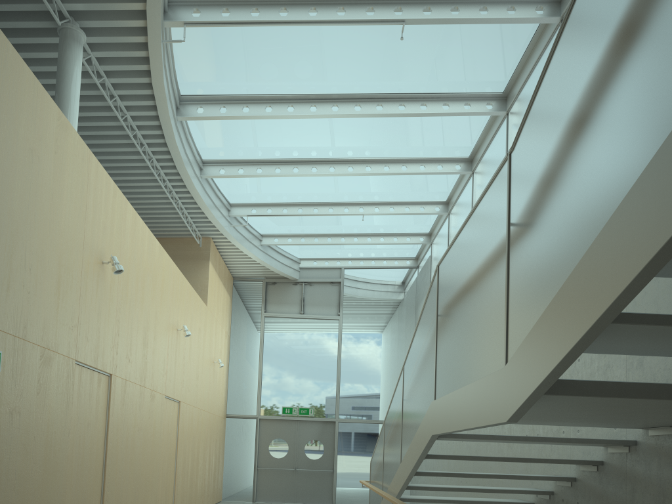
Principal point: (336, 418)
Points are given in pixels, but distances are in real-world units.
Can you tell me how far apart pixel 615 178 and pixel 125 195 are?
9.22 m

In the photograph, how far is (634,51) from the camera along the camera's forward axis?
1533mm

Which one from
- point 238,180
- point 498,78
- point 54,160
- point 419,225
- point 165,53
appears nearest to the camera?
point 54,160

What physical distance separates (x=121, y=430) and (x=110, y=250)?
6.69 ft

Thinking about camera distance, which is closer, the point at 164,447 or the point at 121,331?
the point at 121,331

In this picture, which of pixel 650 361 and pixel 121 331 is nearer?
pixel 650 361

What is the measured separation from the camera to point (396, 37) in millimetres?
6404

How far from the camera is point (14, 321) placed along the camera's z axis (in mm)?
4205

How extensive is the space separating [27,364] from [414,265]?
11.5 meters

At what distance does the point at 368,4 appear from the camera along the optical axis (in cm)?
585

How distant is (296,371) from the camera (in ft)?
46.4

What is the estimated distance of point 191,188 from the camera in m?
8.90

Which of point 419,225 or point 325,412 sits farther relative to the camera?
point 325,412

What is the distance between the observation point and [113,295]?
6182mm

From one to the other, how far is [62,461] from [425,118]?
676 cm

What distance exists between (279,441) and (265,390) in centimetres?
134

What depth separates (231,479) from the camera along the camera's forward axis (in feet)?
45.6

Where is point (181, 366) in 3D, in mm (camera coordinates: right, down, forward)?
(-2577, -873, 9298)

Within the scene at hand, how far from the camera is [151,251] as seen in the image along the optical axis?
7468 mm

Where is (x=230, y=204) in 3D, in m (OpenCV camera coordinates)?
(-2.06, -4.16, 10.81)

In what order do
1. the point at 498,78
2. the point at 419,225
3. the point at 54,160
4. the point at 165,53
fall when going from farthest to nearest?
the point at 419,225 > the point at 498,78 > the point at 165,53 > the point at 54,160

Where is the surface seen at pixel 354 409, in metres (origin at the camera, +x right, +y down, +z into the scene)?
(0.47, -0.23, 14.13)

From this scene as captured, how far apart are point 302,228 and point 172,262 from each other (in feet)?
14.7
